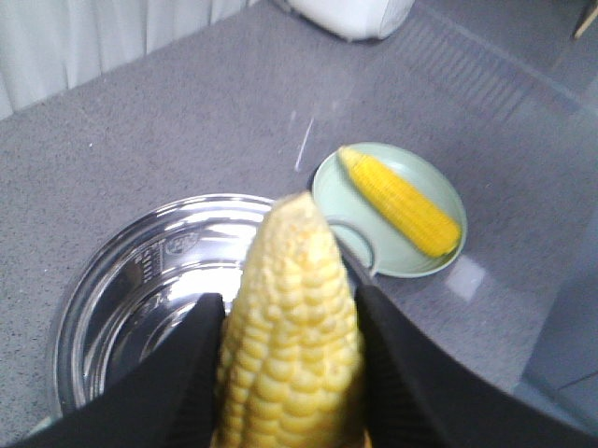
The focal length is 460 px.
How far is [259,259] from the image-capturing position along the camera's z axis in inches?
3.80

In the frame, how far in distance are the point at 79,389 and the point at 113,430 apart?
258mm

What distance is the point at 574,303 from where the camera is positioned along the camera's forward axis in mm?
1053

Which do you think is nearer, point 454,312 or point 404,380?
point 404,380

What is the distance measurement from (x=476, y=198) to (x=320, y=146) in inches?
9.00

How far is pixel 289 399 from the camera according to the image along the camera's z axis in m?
0.093

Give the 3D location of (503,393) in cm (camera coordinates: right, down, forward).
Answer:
(3.3, 2.9, 7.1)

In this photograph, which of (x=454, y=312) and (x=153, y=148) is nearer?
(x=454, y=312)

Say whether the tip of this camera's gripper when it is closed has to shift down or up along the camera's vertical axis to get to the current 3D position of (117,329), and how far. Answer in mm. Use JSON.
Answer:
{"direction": "down", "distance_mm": 70}

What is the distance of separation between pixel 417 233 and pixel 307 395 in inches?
18.46

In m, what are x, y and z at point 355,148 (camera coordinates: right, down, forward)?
(0.088, -0.073, 0.607)

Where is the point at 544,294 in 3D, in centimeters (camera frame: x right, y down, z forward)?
(31.1, 11.1, 56.5)

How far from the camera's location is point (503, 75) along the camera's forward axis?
32.90 inches

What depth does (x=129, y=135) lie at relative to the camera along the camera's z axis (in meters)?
0.571

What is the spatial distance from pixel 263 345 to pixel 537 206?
0.667 metres

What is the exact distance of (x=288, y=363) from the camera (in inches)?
3.68

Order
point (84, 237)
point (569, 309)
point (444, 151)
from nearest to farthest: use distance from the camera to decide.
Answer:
1. point (84, 237)
2. point (444, 151)
3. point (569, 309)

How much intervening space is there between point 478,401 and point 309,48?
0.750 m

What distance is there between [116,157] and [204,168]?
10.2cm

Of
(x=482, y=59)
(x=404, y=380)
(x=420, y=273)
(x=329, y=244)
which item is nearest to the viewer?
(x=404, y=380)

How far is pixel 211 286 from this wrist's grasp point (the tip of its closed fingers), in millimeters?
307

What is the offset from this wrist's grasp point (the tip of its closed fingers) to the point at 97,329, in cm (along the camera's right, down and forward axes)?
(-13.5, 5.9, 20.7)

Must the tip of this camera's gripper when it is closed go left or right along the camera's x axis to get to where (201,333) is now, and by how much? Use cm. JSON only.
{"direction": "left", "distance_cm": 1.8}

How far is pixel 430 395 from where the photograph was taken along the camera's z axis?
7.1cm

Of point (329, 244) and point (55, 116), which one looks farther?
point (55, 116)

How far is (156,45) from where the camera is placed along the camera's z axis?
0.667 m

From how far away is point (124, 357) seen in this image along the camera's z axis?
1.222 feet
